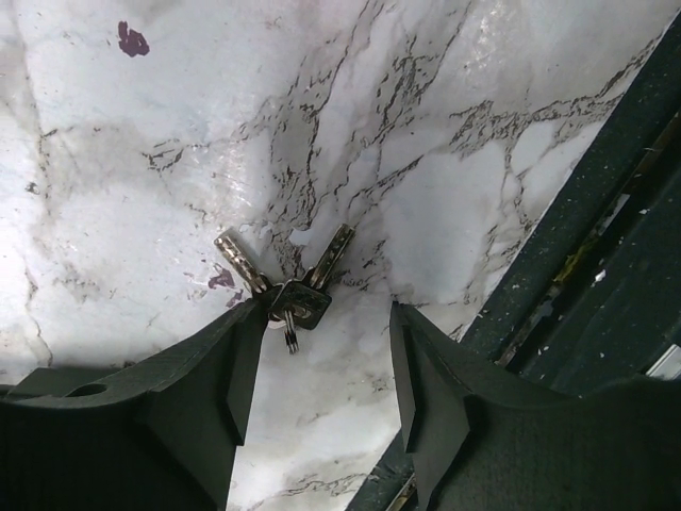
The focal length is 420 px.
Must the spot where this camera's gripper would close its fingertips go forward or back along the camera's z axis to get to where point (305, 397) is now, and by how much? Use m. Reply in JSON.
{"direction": "forward", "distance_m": 0.026}

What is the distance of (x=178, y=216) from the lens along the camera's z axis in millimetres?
142

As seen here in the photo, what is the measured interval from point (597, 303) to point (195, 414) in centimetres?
14.7

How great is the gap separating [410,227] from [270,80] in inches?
2.53

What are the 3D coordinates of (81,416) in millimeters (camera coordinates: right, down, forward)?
(-31, 18, 49)

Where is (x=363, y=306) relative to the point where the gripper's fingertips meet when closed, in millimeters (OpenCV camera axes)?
(14, -2, 7)

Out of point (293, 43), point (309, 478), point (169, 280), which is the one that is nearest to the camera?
point (293, 43)

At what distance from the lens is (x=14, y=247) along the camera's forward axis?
0.482 feet

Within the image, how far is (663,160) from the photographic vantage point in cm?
13.7

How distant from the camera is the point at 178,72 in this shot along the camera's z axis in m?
0.123

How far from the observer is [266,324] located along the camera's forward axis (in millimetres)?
157

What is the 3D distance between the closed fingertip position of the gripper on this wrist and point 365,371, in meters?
0.036

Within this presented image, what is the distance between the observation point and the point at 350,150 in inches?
5.21

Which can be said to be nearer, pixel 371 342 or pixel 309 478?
pixel 371 342

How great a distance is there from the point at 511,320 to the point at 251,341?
99 mm

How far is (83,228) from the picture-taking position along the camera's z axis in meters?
0.144

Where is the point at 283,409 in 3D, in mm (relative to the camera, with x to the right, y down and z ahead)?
(-26, 64, 178)

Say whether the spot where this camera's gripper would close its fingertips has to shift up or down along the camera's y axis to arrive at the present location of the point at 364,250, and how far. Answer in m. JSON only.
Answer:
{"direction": "up", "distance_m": 0.022}

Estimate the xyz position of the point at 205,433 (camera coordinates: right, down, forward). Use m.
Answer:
(-0.031, 0.039, 0.093)

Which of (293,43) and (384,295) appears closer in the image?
(293,43)

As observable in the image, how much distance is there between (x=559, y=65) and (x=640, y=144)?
0.136ft

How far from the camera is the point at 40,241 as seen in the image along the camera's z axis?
14.6cm

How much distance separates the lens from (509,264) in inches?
5.87

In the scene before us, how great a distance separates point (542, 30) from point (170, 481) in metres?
0.144

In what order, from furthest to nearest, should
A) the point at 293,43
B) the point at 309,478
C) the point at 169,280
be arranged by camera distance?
the point at 309,478 > the point at 169,280 > the point at 293,43

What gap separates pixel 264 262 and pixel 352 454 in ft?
0.335

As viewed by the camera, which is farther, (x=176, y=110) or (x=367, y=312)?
(x=367, y=312)
